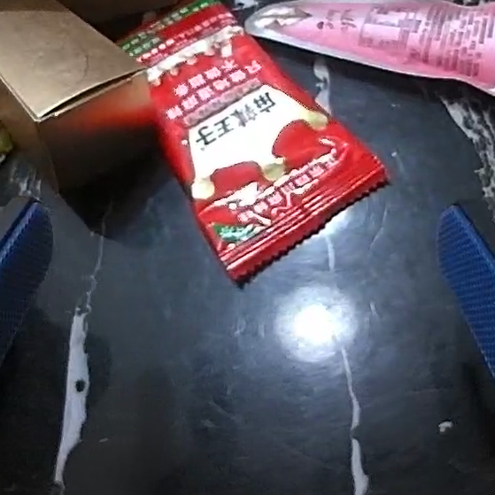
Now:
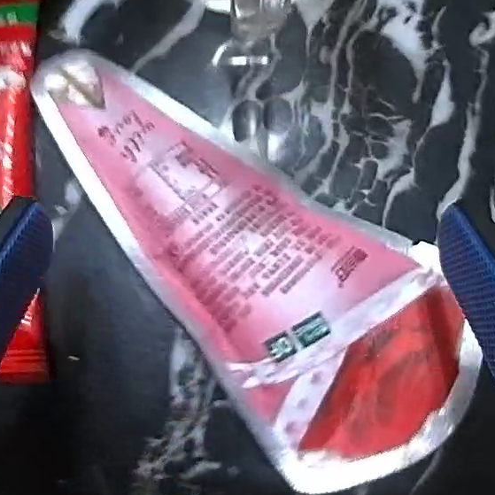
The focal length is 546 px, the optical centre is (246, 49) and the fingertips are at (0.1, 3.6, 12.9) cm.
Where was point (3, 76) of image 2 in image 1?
[226, 31]
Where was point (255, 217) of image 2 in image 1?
[445, 15]
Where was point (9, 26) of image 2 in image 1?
[205, 9]
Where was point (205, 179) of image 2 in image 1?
[403, 13]
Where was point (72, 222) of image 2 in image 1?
[332, 86]
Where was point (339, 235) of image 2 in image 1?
out of view
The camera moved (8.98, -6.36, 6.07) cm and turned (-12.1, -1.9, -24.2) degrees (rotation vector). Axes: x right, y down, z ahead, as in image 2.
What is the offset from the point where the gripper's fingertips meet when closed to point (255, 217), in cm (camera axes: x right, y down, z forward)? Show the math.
In image 1: (445, 15)
Lens distortion: small
Without the rotation = (445, 15) rotated by (12.1, 1.9, 24.2) degrees = (490, -9)
Parallax in x = 490 − 255 = 235 px
Pixels from centre = 490 − 246 = 244 px
Depth = (focal length × move right − pixels from centre × move ahead) / parallax = (546 × 8.98 − 244 × 6.07) / 235 = (4903.08 − 1481.08) / 235 = 3422 / 235 = 14.6 cm
Right of the camera ≈ 0.2 cm
Down from the camera ≈ 4.7 cm
From the fingertips = (right, down, depth) − fingertips = (0.2, 4.7, 14.6) − (0.1, 3.6, 12.9) = (0.1, 1.1, 1.7) cm
If I closed now, would that point be between the fingertips? maybe
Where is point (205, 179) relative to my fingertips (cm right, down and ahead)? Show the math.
In image 1: (403, 13)
Lens distortion: small
Without the rotation = (403, 13) rotated by (12.1, 1.9, 24.2) degrees = (452, -29)
Parallax in x = 452 − 205 = 247 px
Pixels from centre = 452 − 246 = 206 px
Depth = (focal length × move right − pixels from centre × move ahead) / parallax = (546 × 8.98 − 206 × 6.07) / 247 = (4903.08 − 1250.42) / 247 = 3652.66 / 247 = 14.8 cm
Right of the camera = (x − centre x) × depth / focal length = (205 − 246) × 14.8 / 546 = -1.1 cm
Down from the camera = (y − centre y) × depth / focal length = (179 − 49) × 14.8 / 546 = 3.5 cm
From the fingertips = (right, down, depth) − fingertips = (-1.1, 3.5, 14.8) − (0.1, 3.6, 12.9) = (-1.2, -0.1, 1.9) cm
If I closed now, would that point be between the fingertips? no
